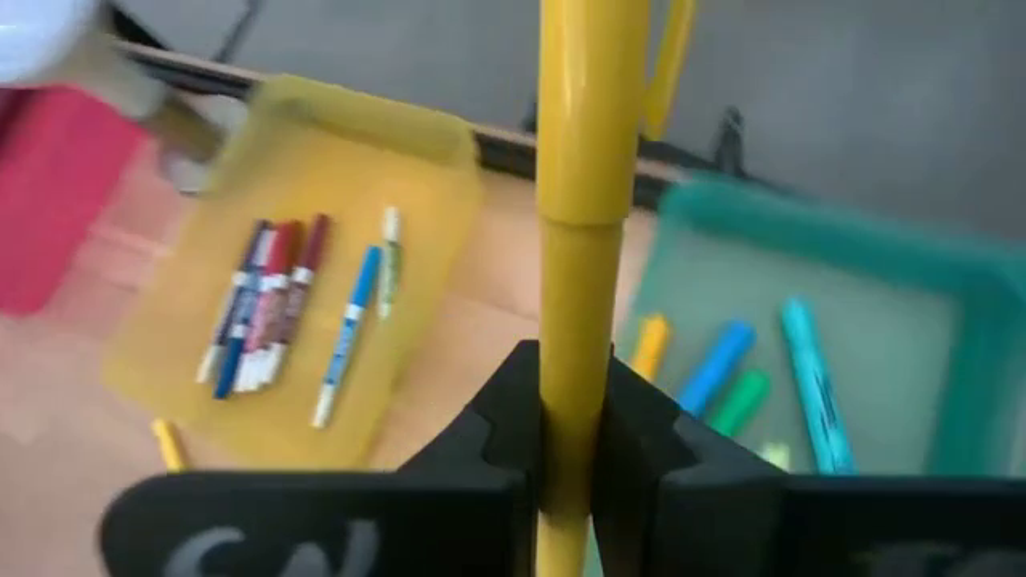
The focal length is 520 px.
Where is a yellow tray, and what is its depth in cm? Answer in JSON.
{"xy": [340, 153], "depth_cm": 44.1}
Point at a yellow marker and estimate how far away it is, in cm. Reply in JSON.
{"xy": [653, 338], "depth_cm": 32.3}
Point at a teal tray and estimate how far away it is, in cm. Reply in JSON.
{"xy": [914, 290], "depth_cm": 29.5}
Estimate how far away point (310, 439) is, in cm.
36.8
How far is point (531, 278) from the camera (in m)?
0.369
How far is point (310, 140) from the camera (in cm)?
44.5
